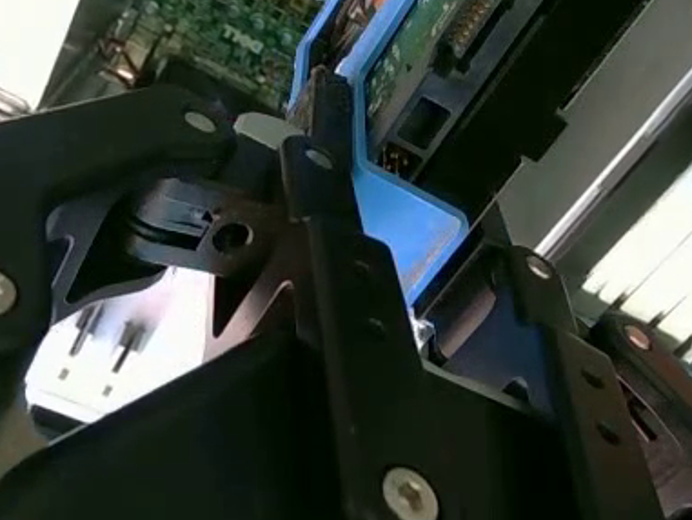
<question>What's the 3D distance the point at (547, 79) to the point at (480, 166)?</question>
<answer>2.1 centimetres</answer>
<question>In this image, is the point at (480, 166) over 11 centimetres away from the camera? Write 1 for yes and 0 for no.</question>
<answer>1</answer>
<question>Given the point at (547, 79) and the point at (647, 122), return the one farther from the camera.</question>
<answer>The point at (647, 122)</answer>
